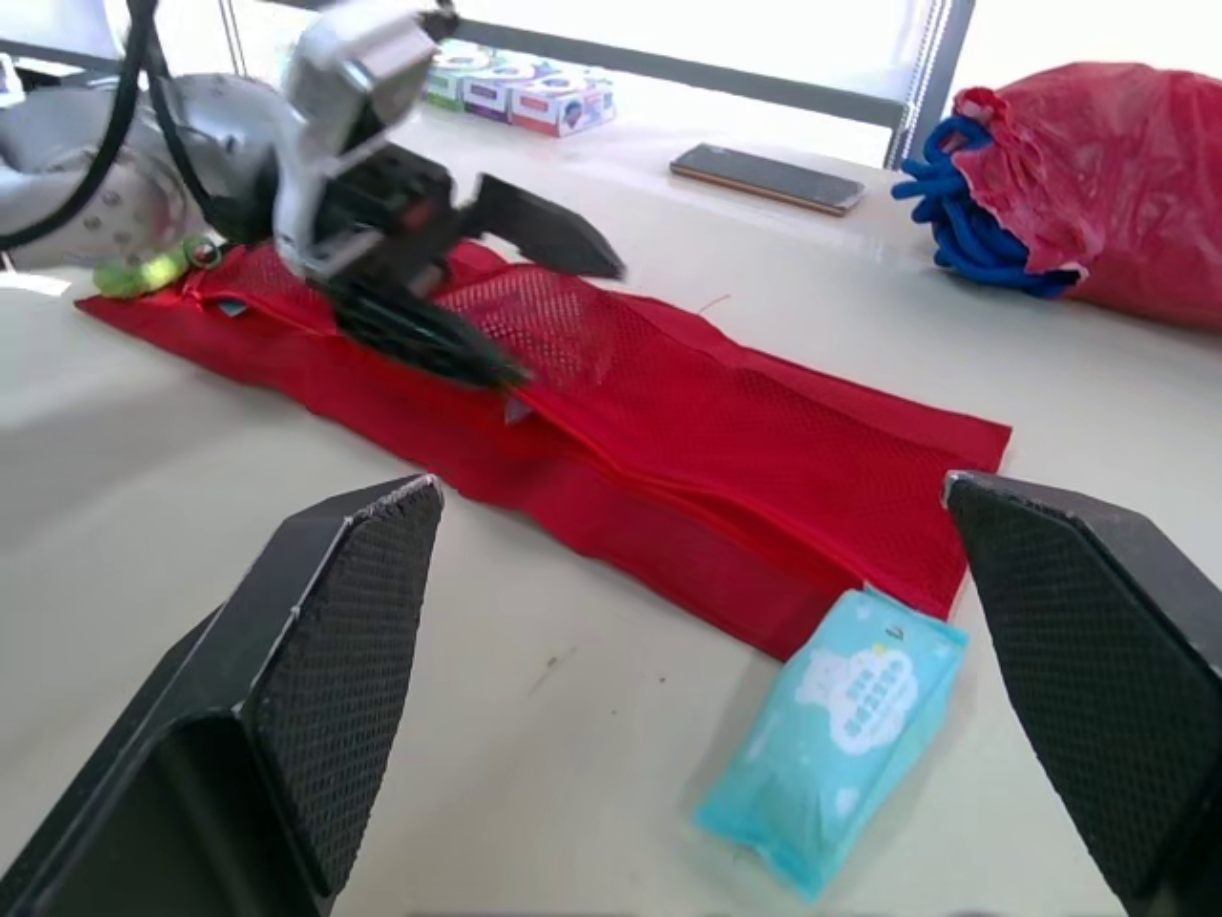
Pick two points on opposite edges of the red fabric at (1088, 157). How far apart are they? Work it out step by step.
Real span ≈ 14.8 cm
Edge pixels: (1088, 63), (1088, 298)
Span in pixels = 298 - 63 = 235 px
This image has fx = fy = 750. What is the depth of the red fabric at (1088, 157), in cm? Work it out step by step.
Depth = focal length × real span / span in pixels = 750 × 14.8 / 235 = 47.2 cm
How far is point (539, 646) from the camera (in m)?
0.253
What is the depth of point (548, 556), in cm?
28.5
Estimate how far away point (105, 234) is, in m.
0.289
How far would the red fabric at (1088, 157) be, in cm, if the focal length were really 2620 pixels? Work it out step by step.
Depth = focal length × real span / span in pixels = 2620 × 14.8 / 235 = 165.0 cm
